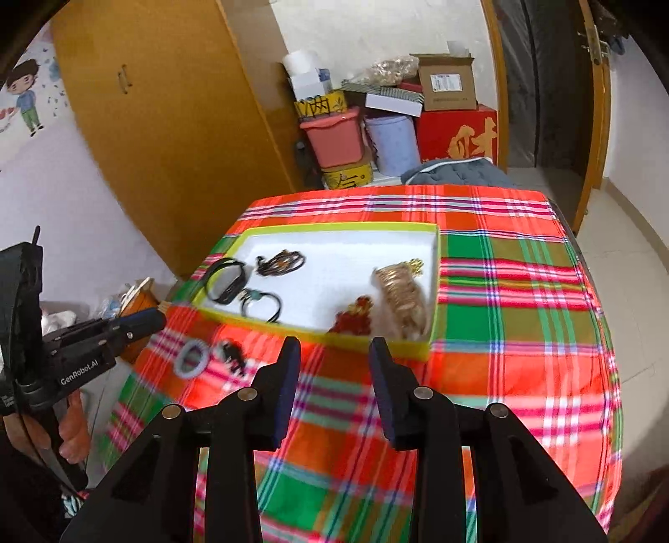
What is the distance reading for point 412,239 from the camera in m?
0.294

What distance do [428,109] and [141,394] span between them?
1200 mm

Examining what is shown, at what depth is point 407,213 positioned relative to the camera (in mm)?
351

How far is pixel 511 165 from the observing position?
126.5cm

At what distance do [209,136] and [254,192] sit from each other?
0.252 m

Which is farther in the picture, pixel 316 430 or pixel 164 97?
pixel 164 97

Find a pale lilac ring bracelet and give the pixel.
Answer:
(193, 358)

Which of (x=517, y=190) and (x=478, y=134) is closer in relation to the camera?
(x=517, y=190)

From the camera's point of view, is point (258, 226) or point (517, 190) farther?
point (258, 226)

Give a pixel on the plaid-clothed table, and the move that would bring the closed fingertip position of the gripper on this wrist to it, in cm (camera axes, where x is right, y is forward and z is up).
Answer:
(502, 334), offset (15.4, 6.6, -1.3)

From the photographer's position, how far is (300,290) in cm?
30.1

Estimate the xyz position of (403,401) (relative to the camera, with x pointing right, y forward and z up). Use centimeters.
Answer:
(2.3, 7.6, -4.0)

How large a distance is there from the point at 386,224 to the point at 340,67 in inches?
40.71

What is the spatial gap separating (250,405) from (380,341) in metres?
0.064

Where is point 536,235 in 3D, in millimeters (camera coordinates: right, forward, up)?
(266, 255, 59)

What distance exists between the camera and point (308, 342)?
0.248 meters

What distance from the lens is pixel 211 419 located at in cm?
6.7

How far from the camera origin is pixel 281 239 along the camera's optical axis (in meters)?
0.370

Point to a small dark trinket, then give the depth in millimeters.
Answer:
[232,353], 251 millimeters

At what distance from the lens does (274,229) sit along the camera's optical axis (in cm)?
36.1
